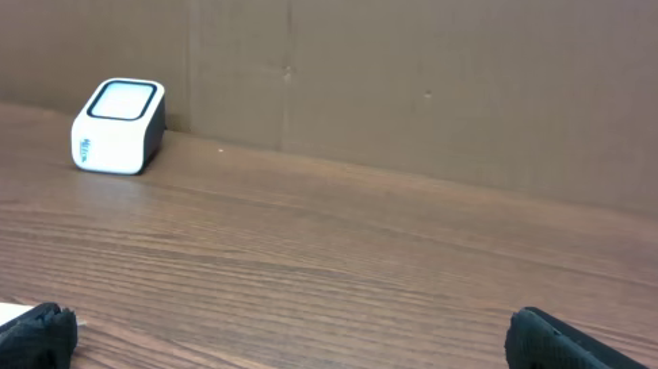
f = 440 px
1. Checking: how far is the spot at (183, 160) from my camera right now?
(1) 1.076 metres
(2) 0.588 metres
2
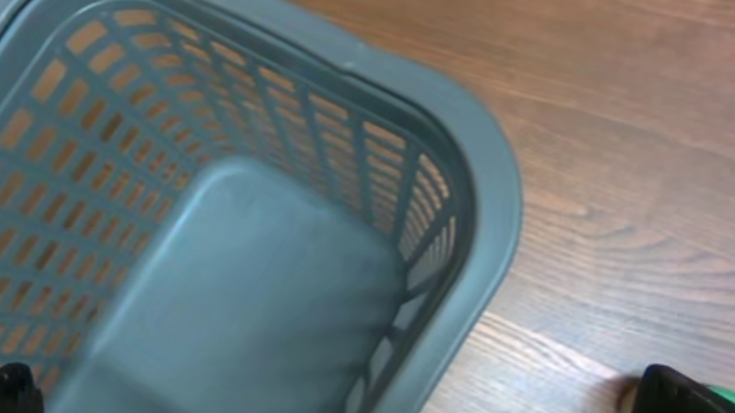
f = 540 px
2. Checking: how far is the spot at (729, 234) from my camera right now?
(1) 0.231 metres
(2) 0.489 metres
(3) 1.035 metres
2
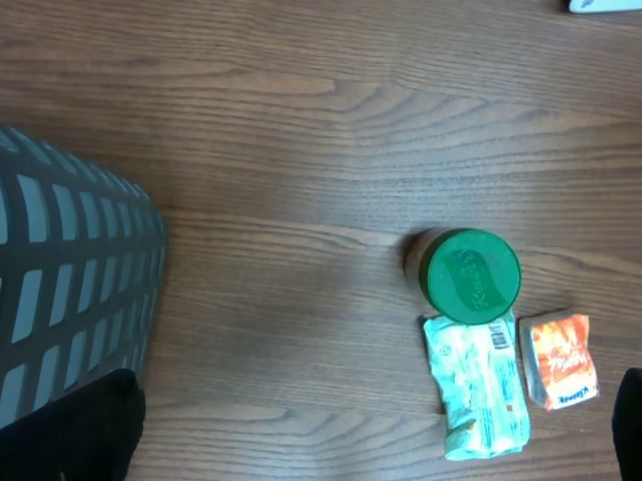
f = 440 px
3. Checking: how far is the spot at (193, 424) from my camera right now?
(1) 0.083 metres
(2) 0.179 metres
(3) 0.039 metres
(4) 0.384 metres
4
